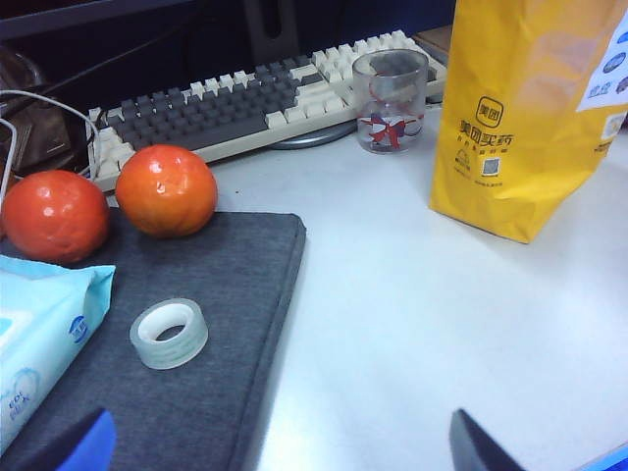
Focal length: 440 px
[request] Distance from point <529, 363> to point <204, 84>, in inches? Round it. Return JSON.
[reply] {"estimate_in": 21}
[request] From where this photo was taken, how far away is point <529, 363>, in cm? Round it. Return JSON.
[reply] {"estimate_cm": 29}
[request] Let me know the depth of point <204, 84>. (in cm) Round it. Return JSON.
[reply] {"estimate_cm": 63}
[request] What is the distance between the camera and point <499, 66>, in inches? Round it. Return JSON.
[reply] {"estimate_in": 11}
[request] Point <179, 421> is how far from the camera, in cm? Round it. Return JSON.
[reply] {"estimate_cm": 26}
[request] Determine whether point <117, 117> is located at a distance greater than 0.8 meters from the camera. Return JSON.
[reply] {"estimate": false}
